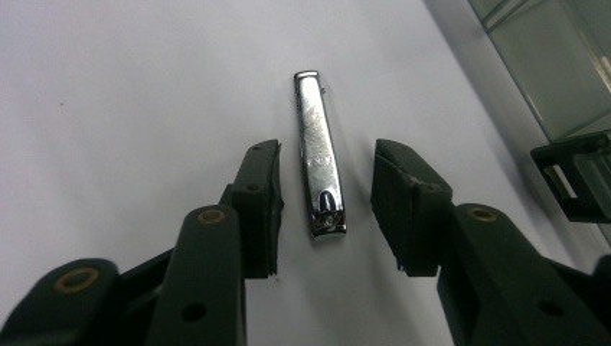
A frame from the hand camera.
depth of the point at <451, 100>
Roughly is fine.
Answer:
I'd estimate 0.11 metres.
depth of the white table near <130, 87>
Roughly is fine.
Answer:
I'd estimate 0.11 metres.
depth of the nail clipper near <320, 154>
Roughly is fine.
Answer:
I'd estimate 0.11 metres.
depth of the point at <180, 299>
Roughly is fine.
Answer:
I'd estimate 0.05 metres.
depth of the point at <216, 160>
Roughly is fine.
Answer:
I'd estimate 0.11 metres.
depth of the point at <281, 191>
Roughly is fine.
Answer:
I'd estimate 0.11 metres.
